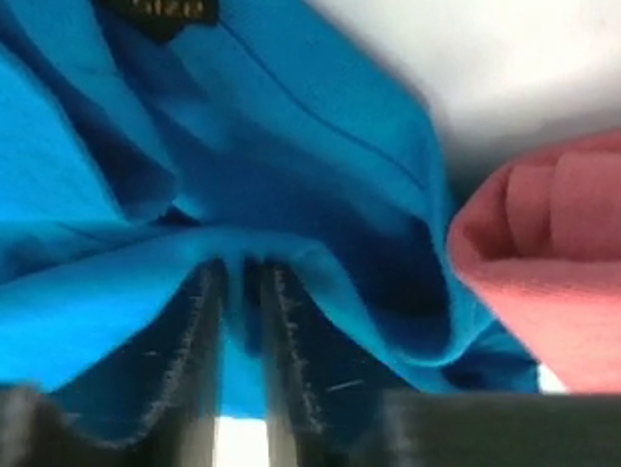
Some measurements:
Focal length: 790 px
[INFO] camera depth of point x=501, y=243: 13.0 centimeters
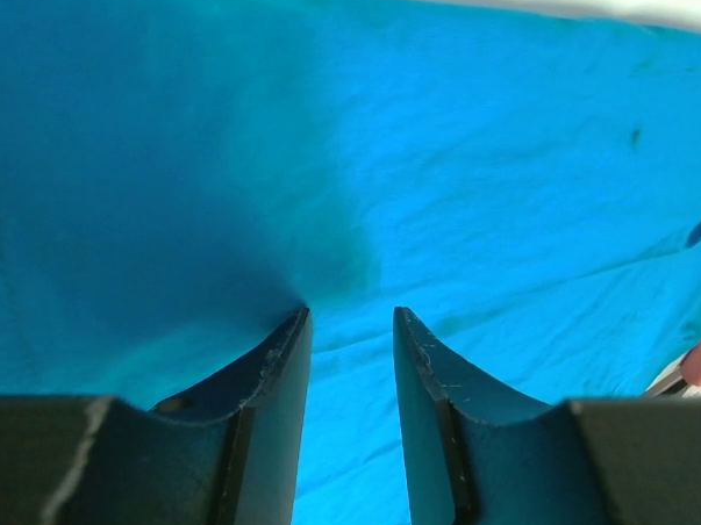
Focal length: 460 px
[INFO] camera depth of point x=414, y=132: 12.7 centimeters
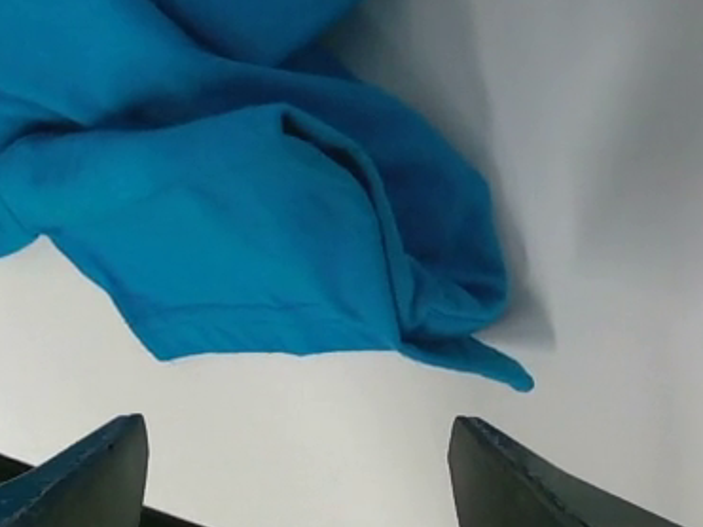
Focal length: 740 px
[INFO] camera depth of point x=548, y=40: 17.7 centimeters
